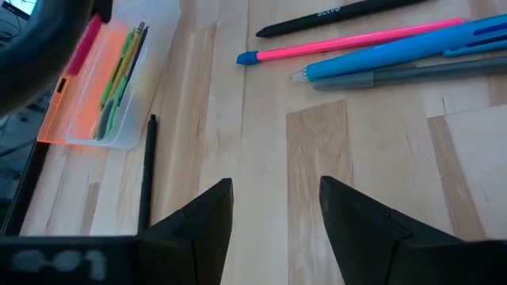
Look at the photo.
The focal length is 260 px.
Reading the scene right to left like a line of text, which comes first, the yellow marker at (138, 32) or the pink pen at (250, 58)?
(1) the yellow marker (2) the pink pen
Answer: 2
If the light blue pen at (479, 36) and the pink pen at (250, 58) swapped places, would the light blue pen at (479, 36) look bigger to the camera afterward?
(1) no (2) yes
Answer: 1
Would the yellow marker at (138, 32) be right of centre in a horizontally flipped copy of this image?
(1) no (2) yes
Answer: 2
If the grey pen at (394, 75) got shoved toward the light blue pen at (479, 36), would it move to the right from the camera's view?
(1) yes (2) no
Answer: 1
In the camera's view, which direction should the gripper travel to reach the grey pen at (394, 75), left or right?
(1) left (2) right
Answer: 2
Assuming they are the same real size, which would fill more of this camera's frame, the yellow marker at (138, 32) or the grey pen at (394, 75)?
(1) the yellow marker (2) the grey pen
Answer: 2
